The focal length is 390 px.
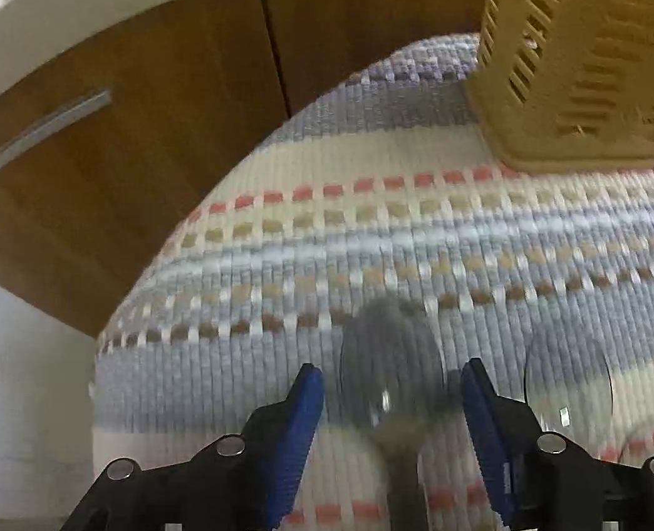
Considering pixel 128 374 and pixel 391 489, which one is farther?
pixel 128 374

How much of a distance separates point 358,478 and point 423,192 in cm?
11.2

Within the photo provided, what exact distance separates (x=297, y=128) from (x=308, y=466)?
0.478ft

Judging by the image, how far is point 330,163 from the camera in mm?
165

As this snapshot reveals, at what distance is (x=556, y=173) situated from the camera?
0.147 meters

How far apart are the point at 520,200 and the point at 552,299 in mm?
45

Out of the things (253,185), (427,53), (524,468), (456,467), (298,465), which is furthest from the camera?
(427,53)

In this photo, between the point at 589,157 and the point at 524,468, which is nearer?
the point at 524,468

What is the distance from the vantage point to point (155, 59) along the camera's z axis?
188 millimetres

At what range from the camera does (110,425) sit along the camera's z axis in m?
0.134

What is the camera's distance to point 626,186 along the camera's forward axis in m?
0.139

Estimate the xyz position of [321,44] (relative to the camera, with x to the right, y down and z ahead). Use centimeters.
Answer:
(-0.9, -13.6, 21.1)

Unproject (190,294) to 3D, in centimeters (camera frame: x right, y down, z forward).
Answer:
(-5.6, 1.1, 15.0)

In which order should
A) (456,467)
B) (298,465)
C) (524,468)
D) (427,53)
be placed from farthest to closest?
(427,53), (456,467), (298,465), (524,468)

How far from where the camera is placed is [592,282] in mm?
125

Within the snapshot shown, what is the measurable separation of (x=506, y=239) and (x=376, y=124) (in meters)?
0.080

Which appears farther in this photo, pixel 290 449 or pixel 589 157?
pixel 589 157

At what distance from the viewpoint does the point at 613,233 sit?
131 mm

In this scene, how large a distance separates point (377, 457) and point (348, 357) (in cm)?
3.6

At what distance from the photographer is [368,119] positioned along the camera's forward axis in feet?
0.569

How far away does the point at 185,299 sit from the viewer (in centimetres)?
15.0

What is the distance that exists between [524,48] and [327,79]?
0.152 meters

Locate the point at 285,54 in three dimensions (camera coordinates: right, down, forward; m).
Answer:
(-0.030, -0.130, 0.214)
